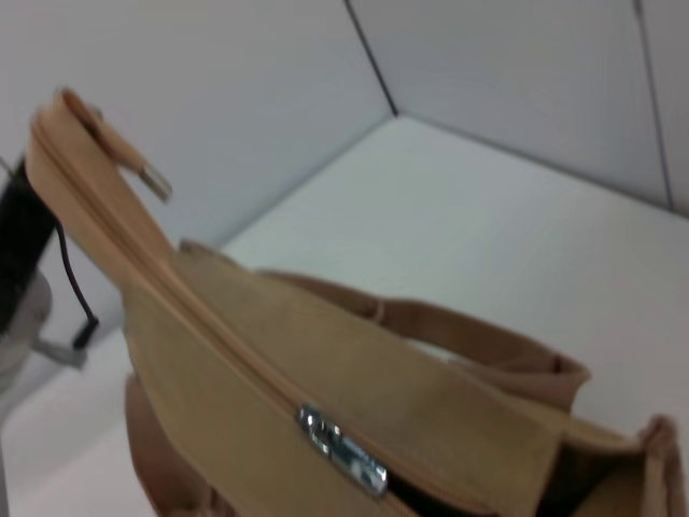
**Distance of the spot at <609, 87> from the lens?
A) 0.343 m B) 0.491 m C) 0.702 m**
B)

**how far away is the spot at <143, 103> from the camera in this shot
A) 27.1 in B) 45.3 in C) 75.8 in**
A)

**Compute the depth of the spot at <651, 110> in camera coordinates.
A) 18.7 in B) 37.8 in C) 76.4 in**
A)

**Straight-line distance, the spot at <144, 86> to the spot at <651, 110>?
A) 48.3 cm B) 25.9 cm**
A)

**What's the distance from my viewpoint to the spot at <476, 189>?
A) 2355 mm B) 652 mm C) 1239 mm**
B)

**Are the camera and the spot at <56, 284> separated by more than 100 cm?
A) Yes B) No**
B)

